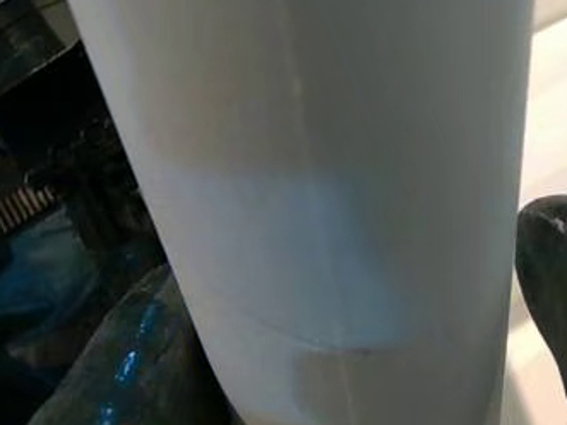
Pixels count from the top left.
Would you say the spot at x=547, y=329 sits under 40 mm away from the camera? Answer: no
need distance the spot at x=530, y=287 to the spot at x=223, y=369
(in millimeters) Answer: 41 mm
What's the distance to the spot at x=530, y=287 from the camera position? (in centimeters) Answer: 8.7 cm
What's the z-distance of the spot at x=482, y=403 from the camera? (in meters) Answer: 0.077 m
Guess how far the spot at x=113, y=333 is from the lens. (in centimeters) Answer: 7.2 cm
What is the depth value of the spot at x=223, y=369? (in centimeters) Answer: 7.1 cm
